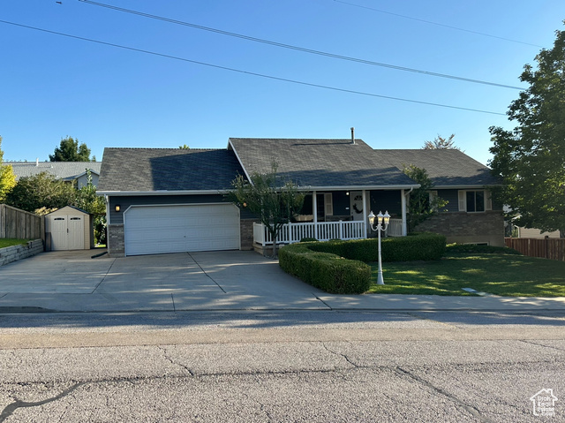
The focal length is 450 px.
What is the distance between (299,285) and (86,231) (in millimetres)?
14356

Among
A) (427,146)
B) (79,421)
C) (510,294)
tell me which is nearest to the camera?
(79,421)

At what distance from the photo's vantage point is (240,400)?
4.38 metres

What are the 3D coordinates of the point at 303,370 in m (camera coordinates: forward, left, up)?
(5.32, -0.25, -1.90)

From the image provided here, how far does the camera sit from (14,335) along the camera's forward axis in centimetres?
660

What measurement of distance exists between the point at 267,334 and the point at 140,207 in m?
13.1

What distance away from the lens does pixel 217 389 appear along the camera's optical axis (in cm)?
467

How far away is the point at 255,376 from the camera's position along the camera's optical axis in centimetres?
507

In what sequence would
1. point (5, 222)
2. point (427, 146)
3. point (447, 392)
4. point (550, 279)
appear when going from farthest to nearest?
point (427, 146) > point (5, 222) > point (550, 279) > point (447, 392)

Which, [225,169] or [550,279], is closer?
[550,279]

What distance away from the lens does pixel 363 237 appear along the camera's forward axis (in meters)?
19.3

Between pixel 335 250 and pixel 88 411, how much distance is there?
13.2m

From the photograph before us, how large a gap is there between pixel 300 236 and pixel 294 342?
1196cm

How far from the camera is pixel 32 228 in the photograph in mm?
20344

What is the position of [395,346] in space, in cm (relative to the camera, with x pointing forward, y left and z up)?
(652, -164, -197)

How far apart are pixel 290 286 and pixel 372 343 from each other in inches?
213

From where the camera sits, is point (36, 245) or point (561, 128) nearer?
point (561, 128)

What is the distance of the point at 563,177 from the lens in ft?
55.9

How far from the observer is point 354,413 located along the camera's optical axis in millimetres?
4148

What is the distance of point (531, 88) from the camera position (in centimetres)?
1956

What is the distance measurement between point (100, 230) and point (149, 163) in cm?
720

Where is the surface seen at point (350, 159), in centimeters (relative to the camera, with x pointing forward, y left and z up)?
(2245, -344, 262)
